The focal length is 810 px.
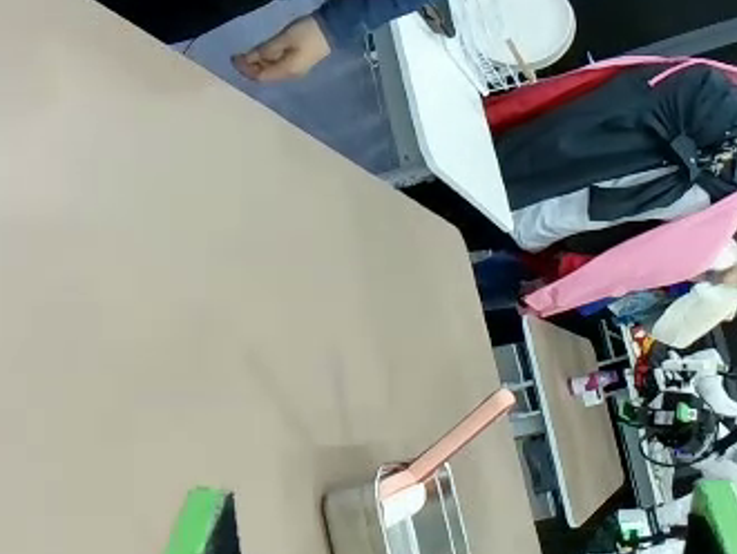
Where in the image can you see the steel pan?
[403,539]

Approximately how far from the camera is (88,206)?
1.583 feet

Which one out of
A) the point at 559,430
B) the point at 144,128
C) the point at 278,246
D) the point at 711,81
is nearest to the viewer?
the point at 144,128

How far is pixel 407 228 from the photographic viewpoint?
1043 millimetres

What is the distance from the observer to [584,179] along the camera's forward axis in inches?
81.27

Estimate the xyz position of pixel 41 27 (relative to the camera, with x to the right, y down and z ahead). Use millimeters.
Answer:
(-212, -157, 476)

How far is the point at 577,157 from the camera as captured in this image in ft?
6.680

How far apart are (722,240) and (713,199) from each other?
116 millimetres

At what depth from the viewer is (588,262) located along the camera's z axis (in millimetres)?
2125

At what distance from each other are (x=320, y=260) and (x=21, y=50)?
38.3 centimetres

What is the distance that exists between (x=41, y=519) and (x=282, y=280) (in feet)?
1.142

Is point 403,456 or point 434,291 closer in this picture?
point 403,456

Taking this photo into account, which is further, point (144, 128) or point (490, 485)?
point (490, 485)

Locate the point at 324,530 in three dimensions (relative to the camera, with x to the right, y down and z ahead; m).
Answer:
(-0.037, 0.202, 0.629)

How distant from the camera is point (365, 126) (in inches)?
124.92

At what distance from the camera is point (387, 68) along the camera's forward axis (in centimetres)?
133.1

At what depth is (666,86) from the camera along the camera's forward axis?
6.441 feet

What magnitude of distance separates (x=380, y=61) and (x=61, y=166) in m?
0.941
